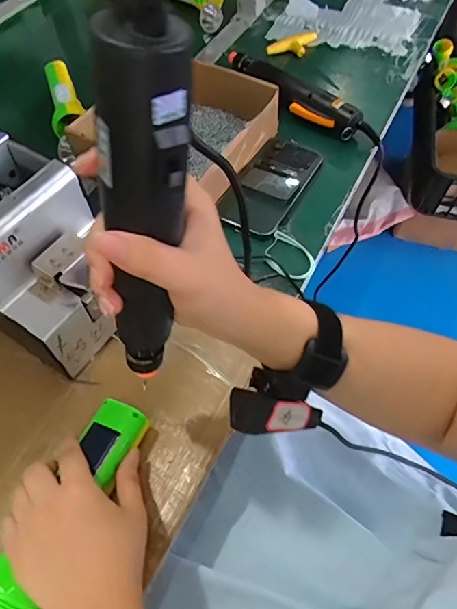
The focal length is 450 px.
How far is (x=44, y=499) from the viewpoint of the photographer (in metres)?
0.320

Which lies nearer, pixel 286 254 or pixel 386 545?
pixel 386 545

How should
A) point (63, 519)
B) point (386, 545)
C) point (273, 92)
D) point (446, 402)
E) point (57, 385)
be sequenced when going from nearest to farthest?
point (63, 519) → point (446, 402) → point (386, 545) → point (57, 385) → point (273, 92)

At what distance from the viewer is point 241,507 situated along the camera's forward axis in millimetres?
450

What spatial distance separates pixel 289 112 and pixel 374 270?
1.038 meters

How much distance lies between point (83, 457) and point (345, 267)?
4.398ft

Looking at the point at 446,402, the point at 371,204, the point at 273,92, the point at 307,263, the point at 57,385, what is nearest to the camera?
the point at 446,402

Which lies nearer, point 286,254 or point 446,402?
point 446,402

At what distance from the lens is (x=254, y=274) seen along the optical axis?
1.631 ft

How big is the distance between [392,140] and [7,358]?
4.418 ft

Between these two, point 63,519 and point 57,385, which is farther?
point 57,385

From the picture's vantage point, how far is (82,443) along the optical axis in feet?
1.205

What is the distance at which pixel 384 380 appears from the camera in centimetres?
35.7

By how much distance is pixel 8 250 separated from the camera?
36.6 centimetres

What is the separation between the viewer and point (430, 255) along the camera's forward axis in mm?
1471

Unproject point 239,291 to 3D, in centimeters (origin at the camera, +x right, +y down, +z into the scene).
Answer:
(0.7, -0.8, 26.1)

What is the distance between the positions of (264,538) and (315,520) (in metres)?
0.050

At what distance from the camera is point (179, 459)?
39.0 cm

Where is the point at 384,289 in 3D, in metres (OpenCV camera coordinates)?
(0.554, -0.052, 1.612)

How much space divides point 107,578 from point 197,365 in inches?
7.67

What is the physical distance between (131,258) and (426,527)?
36.3 cm

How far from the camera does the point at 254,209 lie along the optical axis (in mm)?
533

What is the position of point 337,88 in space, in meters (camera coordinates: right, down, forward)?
(0.164, -0.324, 0.680)
